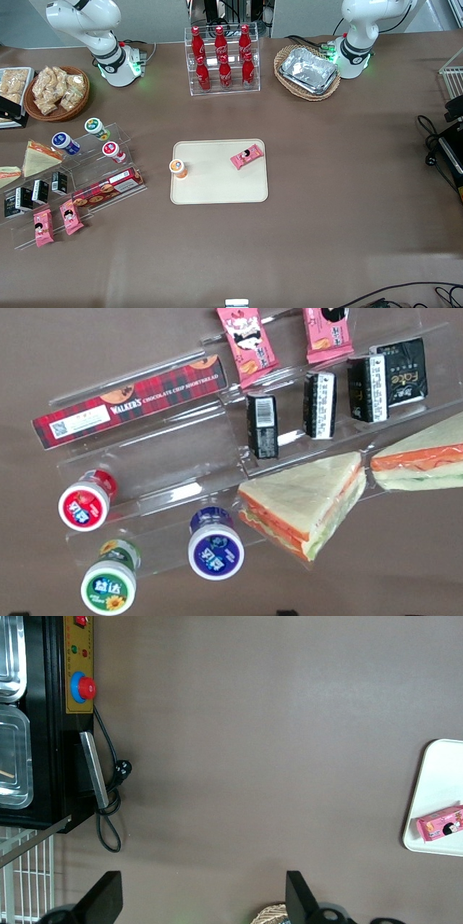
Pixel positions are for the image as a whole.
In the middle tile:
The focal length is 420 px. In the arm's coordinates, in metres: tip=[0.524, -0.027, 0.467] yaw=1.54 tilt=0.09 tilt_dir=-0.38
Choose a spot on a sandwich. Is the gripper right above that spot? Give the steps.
Sandwich: at (451, 456)
Where the gripper would land: (188, 441)
Offset right in the picture ≈ 0.262 m
Offset up in the picture ≈ 0.009 m (measured in the arm's xy plane; from this camera angle, the point appears below the landing spot)
Picture right, in the arm's axes = (cos(yaw), sin(yaw)) = (cos(1.54), sin(1.54)) = (0.031, 1.000)
Picture up, in the arm's axes = (-sin(yaw), cos(yaw)) = (-1.000, 0.031)
Move = offset right × picture right + offset up × picture up = 0.262 × (0.031, 1.000) + 0.009 × (-1.000, 0.031) = (-0.001, 0.262) m
Goal = tip + move = (0.524, -0.027) + (-0.001, 0.262) = (0.523, 0.235) m
Length of the move = √((-0.001)² + 0.262²) = 0.262 m
Lined up (within 0.02 m)? 0.262 ≥ 0.02, so no
